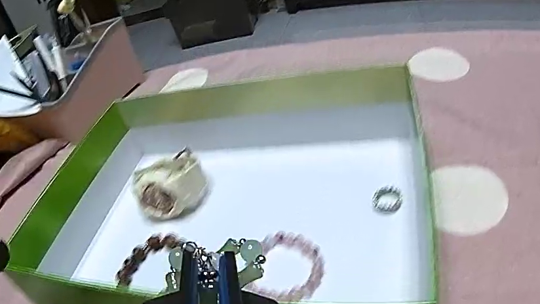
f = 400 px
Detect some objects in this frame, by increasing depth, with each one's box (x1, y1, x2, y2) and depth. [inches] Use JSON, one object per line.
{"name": "silver ring", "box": [372, 186, 403, 214], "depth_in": 10.9}
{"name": "pink beaded bracelet", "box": [246, 231, 324, 302], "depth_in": 10.9}
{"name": "dark brown beaded bracelet", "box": [116, 234, 183, 286], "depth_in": 12.4}

